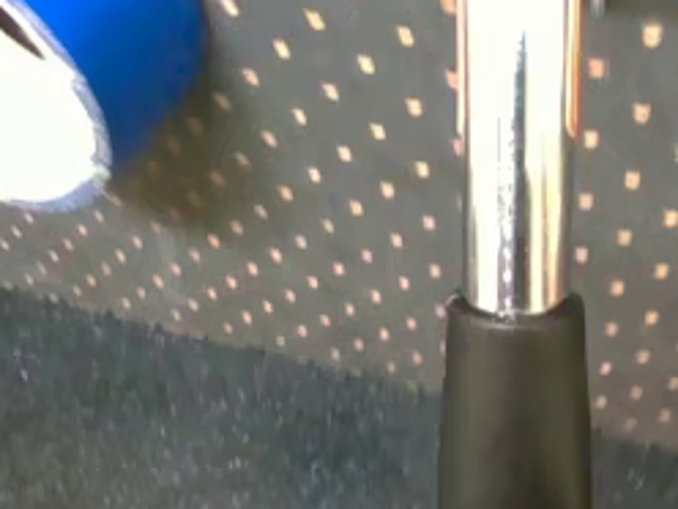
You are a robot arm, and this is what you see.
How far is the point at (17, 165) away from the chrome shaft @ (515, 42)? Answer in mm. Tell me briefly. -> About 242 mm apart.
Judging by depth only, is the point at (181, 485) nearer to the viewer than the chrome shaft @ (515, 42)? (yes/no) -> No.
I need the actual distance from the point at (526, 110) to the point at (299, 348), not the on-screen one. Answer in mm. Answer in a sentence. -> I'd say 345 mm.
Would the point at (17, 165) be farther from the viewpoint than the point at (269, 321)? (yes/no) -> No.
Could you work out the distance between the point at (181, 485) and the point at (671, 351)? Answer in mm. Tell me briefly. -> Straight line: 216 mm.
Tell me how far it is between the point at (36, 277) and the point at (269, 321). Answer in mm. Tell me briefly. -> Around 122 mm, point to point.
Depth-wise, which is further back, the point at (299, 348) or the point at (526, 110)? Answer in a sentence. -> The farther one is the point at (299, 348).
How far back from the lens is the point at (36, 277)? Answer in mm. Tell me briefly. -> Around 452 mm.
